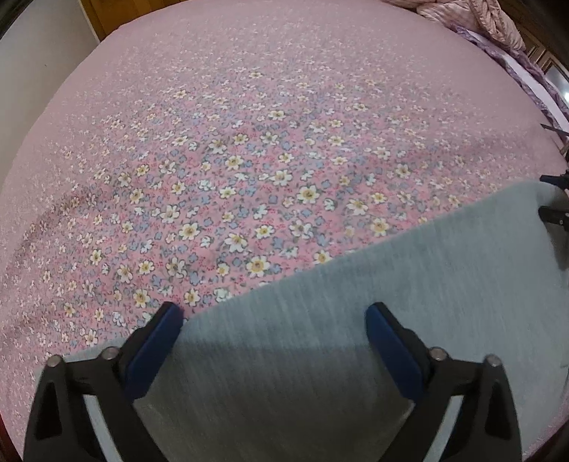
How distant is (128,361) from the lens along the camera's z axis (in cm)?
6.0

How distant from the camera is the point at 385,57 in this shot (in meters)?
0.24

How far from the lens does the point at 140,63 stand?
251mm

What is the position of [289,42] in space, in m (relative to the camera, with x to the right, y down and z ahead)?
(0.011, -0.271, 0.248)

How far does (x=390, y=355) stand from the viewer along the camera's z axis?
0.282ft

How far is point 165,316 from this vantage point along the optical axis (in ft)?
0.32

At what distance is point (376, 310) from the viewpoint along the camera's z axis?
4.15 inches

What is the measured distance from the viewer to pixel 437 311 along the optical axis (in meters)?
0.12

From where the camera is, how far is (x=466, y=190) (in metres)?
0.15
